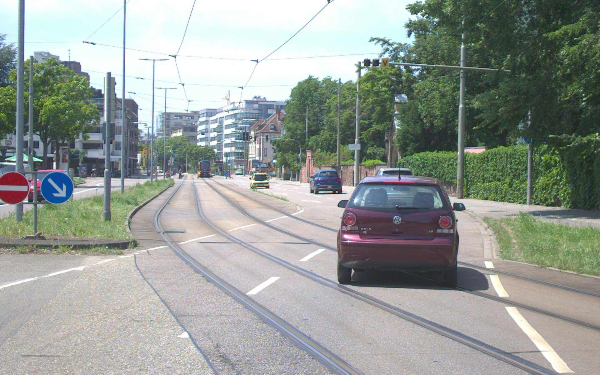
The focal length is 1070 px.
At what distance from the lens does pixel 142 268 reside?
16066 millimetres

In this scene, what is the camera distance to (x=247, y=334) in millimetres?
9803

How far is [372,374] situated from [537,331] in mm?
2899

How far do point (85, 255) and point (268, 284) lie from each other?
509cm

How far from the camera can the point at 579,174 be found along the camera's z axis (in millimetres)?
39291

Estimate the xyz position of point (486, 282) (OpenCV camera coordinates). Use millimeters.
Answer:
(2620, 1365, 14914)

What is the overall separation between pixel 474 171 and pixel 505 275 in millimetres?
39066

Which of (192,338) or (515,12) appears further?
(515,12)

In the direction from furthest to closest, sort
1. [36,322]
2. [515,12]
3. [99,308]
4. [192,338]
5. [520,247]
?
[515,12] → [520,247] → [99,308] → [36,322] → [192,338]

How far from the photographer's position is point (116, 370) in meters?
7.92

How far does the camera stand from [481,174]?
5318 cm

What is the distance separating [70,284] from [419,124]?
56.8 metres

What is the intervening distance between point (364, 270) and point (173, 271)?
342 centimetres

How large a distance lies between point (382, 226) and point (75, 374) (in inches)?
250

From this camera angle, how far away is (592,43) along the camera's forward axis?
2818 cm

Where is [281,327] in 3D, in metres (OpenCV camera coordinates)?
(-0.16, 1.37, 10.29)

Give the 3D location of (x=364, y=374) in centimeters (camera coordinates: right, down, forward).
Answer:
(50, 141, 795)

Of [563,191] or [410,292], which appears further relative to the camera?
[563,191]

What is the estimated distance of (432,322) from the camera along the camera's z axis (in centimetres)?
1077

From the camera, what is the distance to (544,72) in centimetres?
3677

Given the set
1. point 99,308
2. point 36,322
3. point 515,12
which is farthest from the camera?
point 515,12

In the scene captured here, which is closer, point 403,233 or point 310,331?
point 310,331

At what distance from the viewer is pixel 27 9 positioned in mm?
22522
